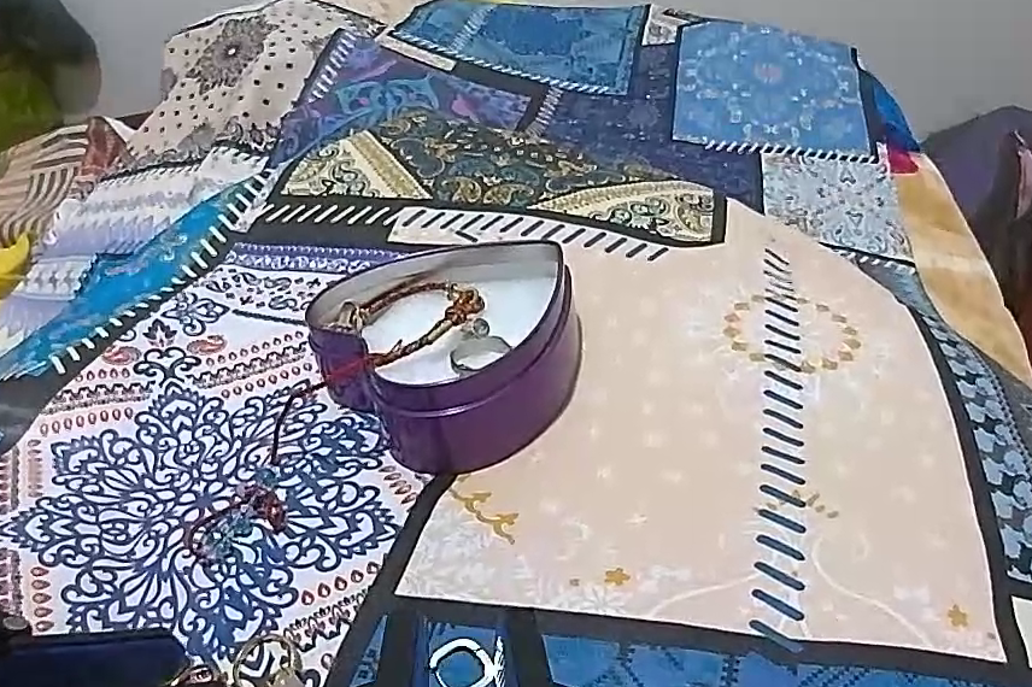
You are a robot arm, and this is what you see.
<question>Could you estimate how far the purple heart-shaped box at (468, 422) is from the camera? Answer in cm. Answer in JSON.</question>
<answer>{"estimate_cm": 22.9}</answer>
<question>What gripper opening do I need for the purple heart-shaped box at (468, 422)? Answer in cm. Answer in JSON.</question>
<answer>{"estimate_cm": 9.2}</answer>
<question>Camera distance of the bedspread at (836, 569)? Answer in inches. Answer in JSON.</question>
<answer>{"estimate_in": 6.9}</answer>
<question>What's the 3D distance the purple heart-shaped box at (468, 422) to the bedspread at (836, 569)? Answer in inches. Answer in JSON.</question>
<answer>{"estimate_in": 4.6}</answer>
